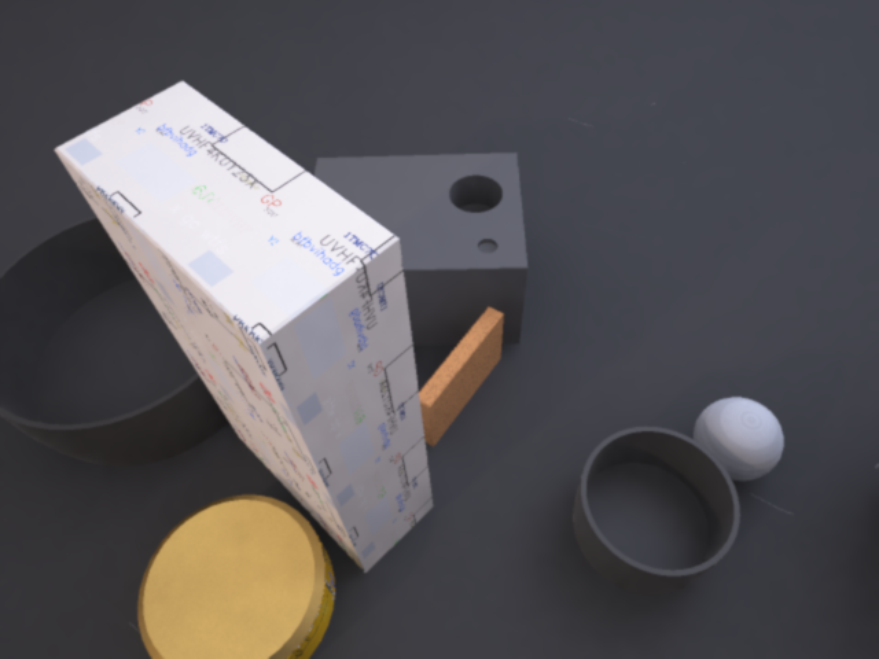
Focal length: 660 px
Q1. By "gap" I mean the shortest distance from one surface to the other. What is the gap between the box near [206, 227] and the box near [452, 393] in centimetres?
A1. About 2.3 cm

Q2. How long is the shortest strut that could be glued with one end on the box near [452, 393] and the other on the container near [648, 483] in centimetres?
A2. About 7.8 cm

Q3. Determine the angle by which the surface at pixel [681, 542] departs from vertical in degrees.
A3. About 90°

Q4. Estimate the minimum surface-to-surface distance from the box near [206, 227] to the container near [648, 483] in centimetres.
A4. About 7.2 cm

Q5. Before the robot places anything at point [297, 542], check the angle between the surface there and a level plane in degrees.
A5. About 0°

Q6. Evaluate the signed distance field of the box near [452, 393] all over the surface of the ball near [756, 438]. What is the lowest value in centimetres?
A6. About 11.4 cm

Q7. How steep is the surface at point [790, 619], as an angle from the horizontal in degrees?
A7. About 0°

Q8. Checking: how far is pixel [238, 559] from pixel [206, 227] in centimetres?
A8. About 18.1 cm

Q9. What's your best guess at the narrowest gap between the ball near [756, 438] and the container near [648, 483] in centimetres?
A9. About 0.7 cm

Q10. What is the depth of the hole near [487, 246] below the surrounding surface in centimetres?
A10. About 0.3 cm

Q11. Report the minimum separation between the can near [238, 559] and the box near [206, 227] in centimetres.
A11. About 0.6 cm

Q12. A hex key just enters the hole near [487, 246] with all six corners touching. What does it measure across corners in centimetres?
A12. About 1.1 cm

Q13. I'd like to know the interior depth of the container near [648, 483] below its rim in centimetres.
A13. About 3.6 cm

